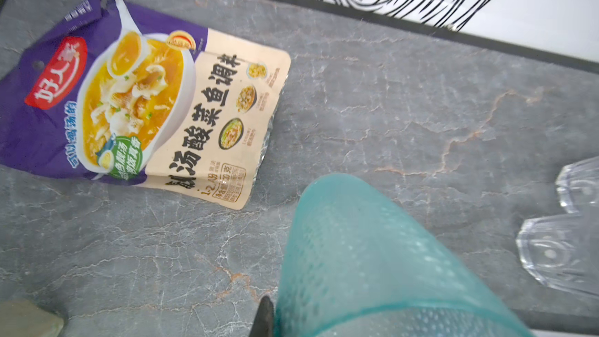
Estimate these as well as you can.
[request] Measure longest side of the soup packet. Tell me briefly.
[reply] About 237mm.
[request] Before I do anything, I need to know how wide the soup packet is. Tell me briefly.
[reply] It measures about 166mm.
